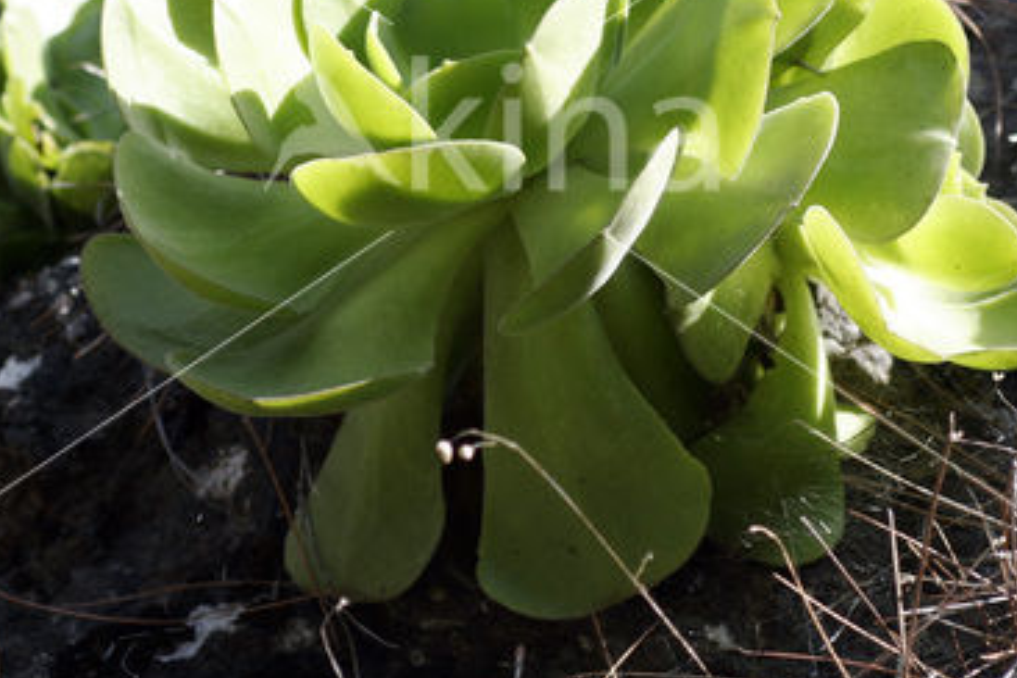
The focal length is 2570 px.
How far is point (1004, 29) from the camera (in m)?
0.802
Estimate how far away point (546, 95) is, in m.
0.598
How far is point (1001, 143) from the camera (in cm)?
75.5
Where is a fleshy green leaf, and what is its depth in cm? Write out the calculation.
Position in the image: (290, 348)
Edges: (112, 334), (457, 309)
Size in the image = √((457 − 112)² + (334 − 309)²) = 346 px
Actual size ≈ 8.5 cm
Depth = focal length × actual size ÷ size in the image = 2570 × 8.5 ÷ 346 = 63.1 cm
